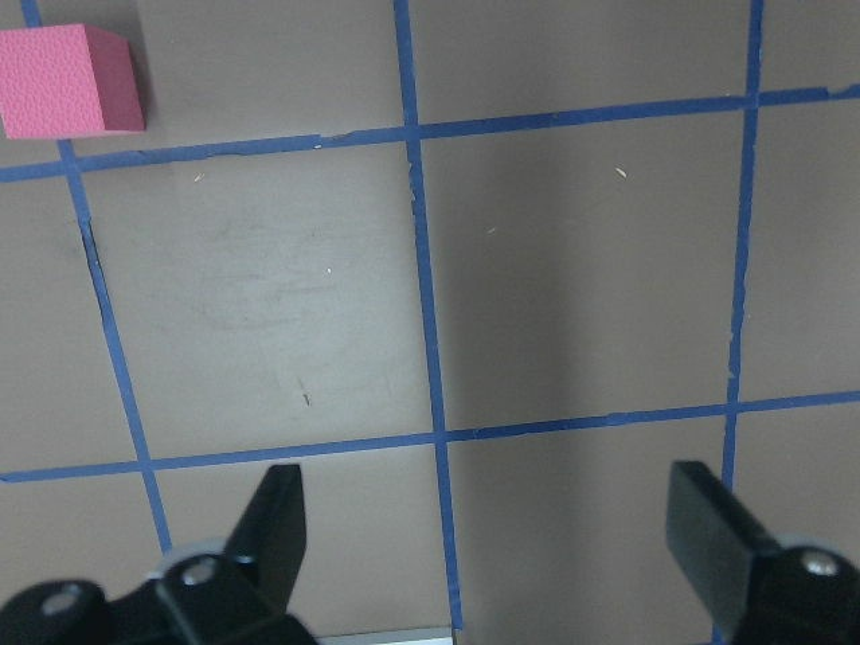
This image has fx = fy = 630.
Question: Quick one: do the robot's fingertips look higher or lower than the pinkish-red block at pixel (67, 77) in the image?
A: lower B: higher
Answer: A

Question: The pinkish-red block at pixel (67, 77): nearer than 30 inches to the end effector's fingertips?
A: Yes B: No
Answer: A

